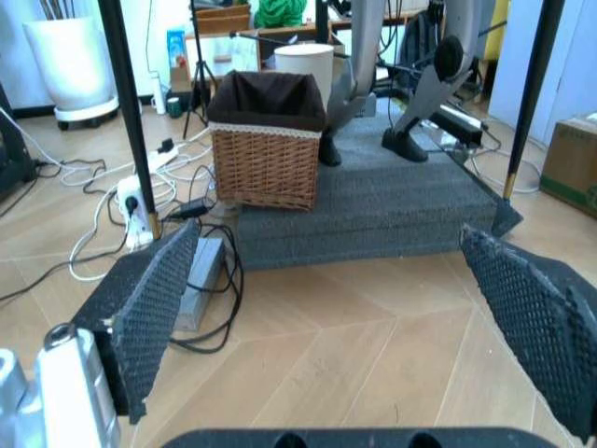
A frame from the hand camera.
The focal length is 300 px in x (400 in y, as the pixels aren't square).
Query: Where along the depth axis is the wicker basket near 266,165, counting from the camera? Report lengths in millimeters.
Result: around 847mm
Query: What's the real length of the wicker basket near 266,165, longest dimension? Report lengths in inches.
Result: around 11.4in
